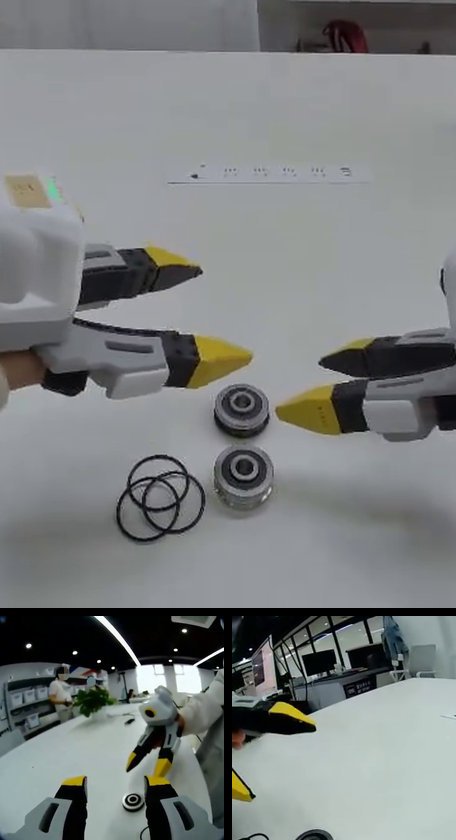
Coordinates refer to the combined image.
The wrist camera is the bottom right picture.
Who's farther from the camera here, the spot at (327, 827) or the spot at (365, 674)?
Answer:
the spot at (365, 674)
How far from the camera would you say the spot at (350, 814) is?
Answer:
about 19.5cm
Taking depth into account, what's the distance between the spot at (365, 674) and the spot at (374, 692)?
Answer:
about 155.5cm
